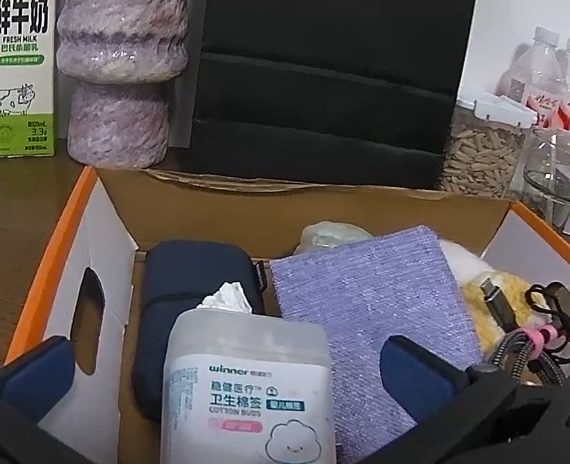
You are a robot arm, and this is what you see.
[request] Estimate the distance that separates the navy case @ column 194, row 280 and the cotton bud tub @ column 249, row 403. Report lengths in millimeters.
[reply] Roughly 120mm.
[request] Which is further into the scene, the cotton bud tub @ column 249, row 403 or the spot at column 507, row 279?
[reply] The spot at column 507, row 279, by depth.
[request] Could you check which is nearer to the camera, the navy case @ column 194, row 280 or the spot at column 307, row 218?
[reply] The nearer one is the navy case @ column 194, row 280.
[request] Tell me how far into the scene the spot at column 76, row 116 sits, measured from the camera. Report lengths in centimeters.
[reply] The camera is 44.5cm from the spot at column 76, row 116.
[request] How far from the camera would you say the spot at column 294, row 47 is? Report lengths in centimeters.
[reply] 42.4cm or so.
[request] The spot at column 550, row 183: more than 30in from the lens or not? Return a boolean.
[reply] false
